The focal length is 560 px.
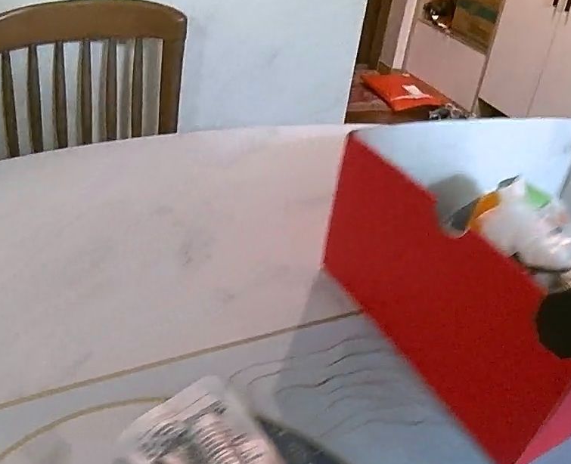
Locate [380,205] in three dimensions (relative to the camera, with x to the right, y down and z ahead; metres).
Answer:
(0.059, -0.017, 0.350)

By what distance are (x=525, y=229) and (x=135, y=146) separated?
381mm

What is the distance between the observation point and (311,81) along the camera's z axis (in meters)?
1.360

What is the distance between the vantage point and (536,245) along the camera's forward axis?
0.341 m

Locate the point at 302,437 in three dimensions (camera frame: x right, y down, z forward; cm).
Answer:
(0.8, 11.2, 29.5)

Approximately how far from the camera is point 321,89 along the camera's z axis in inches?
54.53

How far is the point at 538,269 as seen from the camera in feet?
1.144

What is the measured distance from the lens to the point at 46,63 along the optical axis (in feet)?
3.483

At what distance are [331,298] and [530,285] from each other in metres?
0.169

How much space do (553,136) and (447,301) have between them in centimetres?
25.6

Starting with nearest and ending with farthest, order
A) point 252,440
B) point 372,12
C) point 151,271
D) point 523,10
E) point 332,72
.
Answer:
point 252,440
point 151,271
point 332,72
point 523,10
point 372,12

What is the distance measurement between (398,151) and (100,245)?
23.2 cm

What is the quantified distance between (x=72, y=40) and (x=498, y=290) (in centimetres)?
101.6

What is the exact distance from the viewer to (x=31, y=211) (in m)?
0.451

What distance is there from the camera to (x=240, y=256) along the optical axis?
424 millimetres

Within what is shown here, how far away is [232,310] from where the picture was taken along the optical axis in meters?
0.375

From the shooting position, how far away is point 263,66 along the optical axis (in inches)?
50.64

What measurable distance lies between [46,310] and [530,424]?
0.311m

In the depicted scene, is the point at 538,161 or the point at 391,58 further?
the point at 391,58

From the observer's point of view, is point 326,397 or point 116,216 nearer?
point 326,397

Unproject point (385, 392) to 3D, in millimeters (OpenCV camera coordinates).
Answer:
(60, 97, 328)

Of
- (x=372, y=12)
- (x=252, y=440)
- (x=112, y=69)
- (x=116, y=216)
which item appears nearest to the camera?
(x=252, y=440)

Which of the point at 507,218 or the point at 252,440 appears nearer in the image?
the point at 252,440
